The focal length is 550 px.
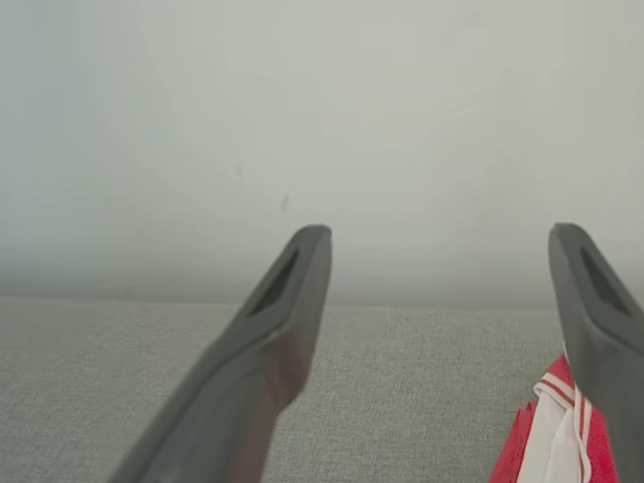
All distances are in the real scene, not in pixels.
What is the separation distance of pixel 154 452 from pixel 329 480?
0.264m

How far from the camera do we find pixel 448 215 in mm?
442

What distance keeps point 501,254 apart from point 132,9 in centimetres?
33.4

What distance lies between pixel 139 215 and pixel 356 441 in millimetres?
315

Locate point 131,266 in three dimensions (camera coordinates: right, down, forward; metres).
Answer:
(-0.182, 0.022, 0.600)

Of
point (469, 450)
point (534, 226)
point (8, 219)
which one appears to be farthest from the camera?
point (8, 219)

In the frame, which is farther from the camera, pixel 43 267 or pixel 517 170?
pixel 43 267

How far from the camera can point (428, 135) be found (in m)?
0.397

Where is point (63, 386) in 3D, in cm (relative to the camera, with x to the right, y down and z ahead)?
(-16.1, 9.0, 40.5)

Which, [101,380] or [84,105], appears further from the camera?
[84,105]

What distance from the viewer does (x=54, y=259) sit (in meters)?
0.626

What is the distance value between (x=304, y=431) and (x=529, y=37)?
276mm

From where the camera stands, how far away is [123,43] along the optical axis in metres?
0.424

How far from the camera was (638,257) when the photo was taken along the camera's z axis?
0.414 meters

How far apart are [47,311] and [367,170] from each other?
26.3 cm

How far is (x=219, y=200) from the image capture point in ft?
1.657

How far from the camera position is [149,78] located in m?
0.439

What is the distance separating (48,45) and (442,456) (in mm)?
400

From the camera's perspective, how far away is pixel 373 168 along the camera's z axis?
17.05 inches

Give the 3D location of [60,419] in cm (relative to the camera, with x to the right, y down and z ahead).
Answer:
(-15.2, 10.5, 38.1)

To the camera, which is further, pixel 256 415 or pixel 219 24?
pixel 219 24

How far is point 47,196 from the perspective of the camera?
562 mm

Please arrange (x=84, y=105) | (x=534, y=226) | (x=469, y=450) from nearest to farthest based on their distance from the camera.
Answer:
(x=469, y=450) → (x=534, y=226) → (x=84, y=105)
